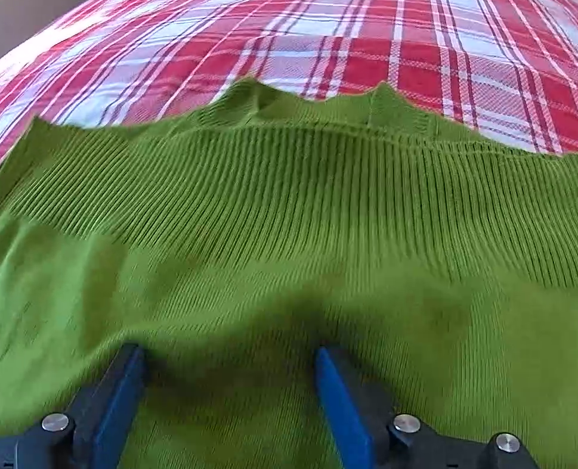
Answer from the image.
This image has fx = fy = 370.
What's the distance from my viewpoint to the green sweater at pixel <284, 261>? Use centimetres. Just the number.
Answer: 14.7
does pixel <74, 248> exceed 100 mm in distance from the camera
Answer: Yes
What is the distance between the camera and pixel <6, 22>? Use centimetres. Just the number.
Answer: 103.6
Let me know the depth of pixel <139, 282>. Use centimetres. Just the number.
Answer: 14.3
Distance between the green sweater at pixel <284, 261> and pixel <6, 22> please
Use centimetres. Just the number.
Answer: 176.3
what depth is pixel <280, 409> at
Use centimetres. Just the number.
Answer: 11.0
